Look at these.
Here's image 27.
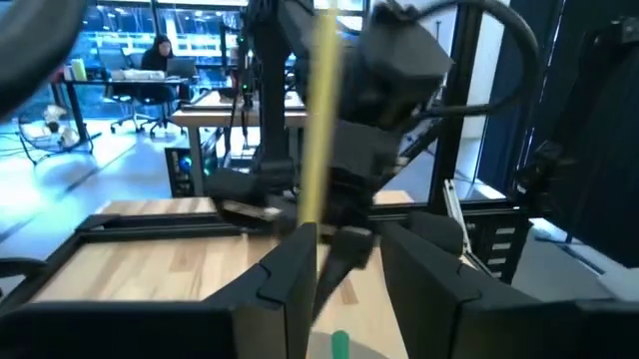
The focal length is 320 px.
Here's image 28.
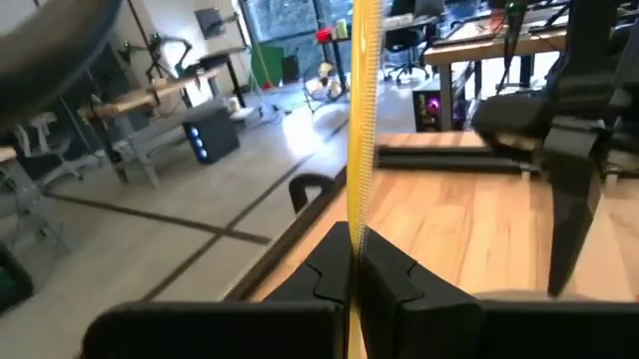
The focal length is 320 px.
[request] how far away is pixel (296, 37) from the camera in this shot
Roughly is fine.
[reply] Close to 4.7 m.
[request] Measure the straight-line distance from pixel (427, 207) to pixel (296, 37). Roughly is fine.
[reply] Roughly 4.8 m in a straight line.
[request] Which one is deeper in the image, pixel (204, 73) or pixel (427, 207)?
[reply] Pixel (204, 73), by depth.
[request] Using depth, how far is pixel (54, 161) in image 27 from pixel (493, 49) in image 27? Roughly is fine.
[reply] Approximately 4.5 m.
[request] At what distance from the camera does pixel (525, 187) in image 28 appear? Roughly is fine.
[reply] 0.5 m or so.
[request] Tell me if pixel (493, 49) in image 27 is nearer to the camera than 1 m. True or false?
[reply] false
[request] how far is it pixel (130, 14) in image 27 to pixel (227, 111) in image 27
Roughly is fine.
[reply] approx 3.0 m
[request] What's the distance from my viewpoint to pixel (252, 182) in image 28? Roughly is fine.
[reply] About 2.8 m from the camera.
